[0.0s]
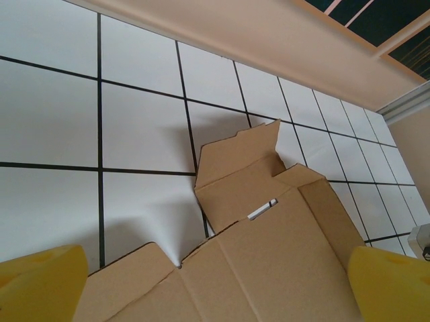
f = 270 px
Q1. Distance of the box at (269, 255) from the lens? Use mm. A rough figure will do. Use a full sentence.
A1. The box at (269, 255) has a depth from the camera of 294 millimeters.

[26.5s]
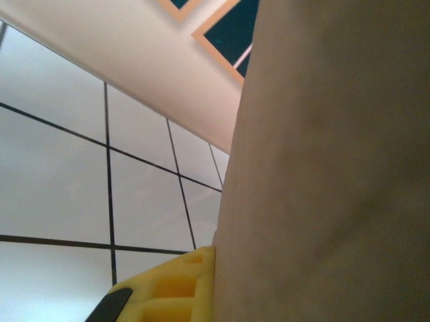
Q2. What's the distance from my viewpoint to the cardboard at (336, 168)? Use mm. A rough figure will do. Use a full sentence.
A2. The camera sees the cardboard at (336, 168) at a depth of 42 millimeters.

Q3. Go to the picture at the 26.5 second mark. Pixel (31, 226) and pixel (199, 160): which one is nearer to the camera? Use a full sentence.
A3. Weighing pixel (31, 226) against pixel (199, 160) for camera distance, the nearer is pixel (31, 226).

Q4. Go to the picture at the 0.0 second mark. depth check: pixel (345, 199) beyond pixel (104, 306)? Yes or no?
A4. Yes

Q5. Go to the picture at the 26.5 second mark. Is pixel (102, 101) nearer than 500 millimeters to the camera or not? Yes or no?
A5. Yes

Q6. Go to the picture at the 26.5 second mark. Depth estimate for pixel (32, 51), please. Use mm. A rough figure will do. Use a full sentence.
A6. The camera sees pixel (32, 51) at a depth of 245 millimeters.

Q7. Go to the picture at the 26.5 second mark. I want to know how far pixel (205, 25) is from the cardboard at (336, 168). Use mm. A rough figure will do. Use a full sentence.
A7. The segment joining pixel (205, 25) and the cardboard at (336, 168) has a length of 333 millimeters.

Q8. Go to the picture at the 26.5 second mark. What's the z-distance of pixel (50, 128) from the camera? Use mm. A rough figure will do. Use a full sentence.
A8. The distance from the camera to pixel (50, 128) comes out to 217 millimeters.

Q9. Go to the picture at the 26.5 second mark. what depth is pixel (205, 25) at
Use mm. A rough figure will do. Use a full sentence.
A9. Measured from the camera, pixel (205, 25) is 326 millimeters away.

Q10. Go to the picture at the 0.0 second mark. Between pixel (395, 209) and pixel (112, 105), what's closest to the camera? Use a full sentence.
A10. Of pixel (395, 209) and pixel (112, 105), the camera is closer to pixel (112, 105).

